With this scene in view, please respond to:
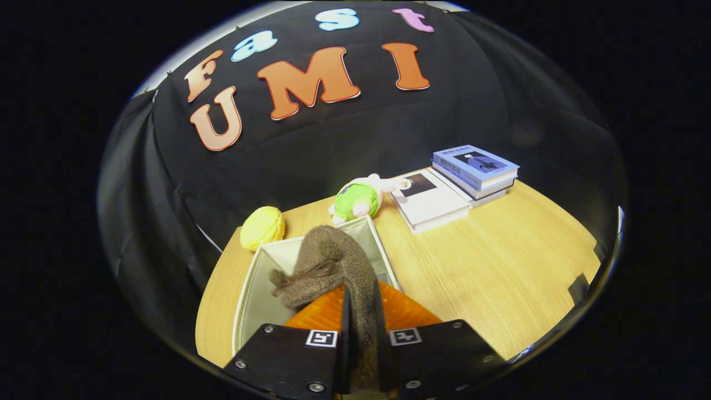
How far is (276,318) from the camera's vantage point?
19.5 centimetres

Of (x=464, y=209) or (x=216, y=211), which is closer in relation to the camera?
(x=464, y=209)

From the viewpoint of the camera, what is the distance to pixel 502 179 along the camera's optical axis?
35.8 centimetres

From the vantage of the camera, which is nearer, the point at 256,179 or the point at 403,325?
the point at 403,325

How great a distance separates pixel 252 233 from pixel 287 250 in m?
0.27

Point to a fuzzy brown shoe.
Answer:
(333, 266)

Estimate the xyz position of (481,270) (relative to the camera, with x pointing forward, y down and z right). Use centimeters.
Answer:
(26.7, 13.7, 22.8)

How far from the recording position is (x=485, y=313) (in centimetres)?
19.0

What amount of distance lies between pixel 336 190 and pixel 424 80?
669 mm

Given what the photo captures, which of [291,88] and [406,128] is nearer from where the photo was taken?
[291,88]

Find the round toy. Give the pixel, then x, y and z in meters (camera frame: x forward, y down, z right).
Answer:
[262,226], at (0.465, 0.064, -0.279)

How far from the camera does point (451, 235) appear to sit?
1.209 feet

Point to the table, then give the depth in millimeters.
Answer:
(489, 278), 247 millimeters

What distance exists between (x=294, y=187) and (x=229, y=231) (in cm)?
49.2

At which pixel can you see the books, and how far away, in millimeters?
[475, 169], 392 millimeters

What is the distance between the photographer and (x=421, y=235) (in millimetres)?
397

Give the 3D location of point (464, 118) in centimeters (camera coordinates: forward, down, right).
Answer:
(64.2, -47.4, 48.3)

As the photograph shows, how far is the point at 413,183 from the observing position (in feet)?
1.80

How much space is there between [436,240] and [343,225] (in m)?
0.23

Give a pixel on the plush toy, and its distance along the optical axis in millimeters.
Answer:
(358, 199), 421 millimeters

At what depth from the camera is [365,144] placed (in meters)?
0.67

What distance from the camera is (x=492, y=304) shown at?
19.8 cm

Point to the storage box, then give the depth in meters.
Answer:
(250, 289), 0.186 meters
